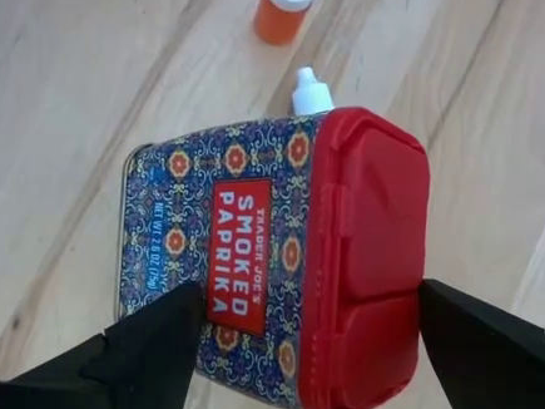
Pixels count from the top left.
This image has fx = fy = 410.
Operator: In the real world, how wide is the can at (x=272, y=265)? A rough figure will do.
Robot: I'd say 64 millimetres.
Operator: Estimate depth: the can at (x=272, y=265). A rough figure will do.
Robot: Around 91 millimetres.
